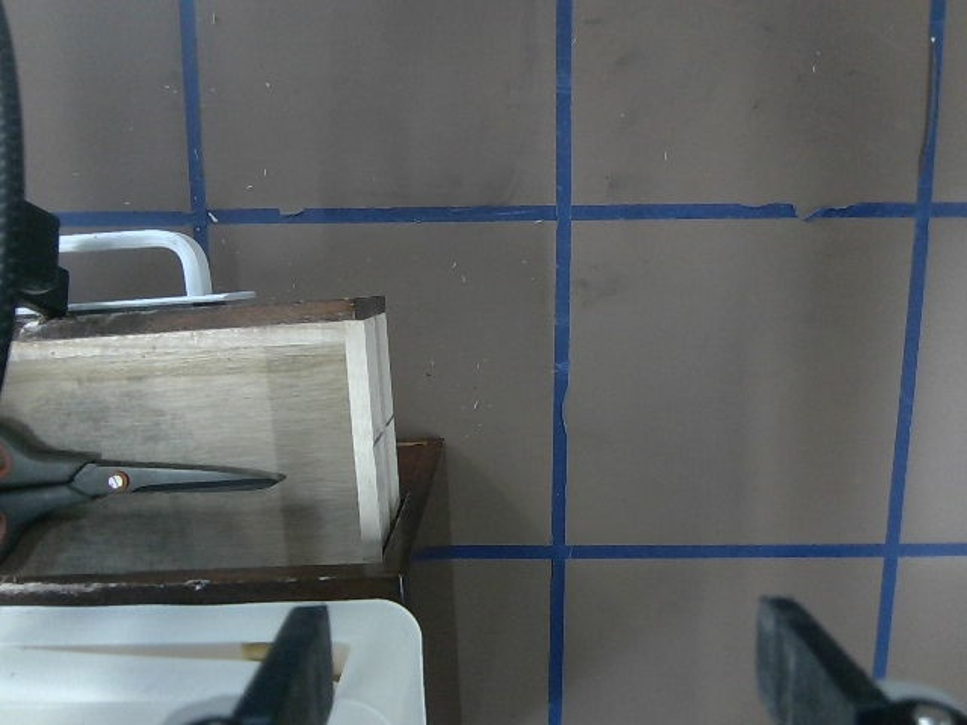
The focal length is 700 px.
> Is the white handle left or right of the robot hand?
left
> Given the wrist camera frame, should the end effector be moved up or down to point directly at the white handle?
up
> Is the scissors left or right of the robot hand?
left
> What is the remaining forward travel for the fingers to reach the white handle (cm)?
29.7
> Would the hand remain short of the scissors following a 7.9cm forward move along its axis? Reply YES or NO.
YES
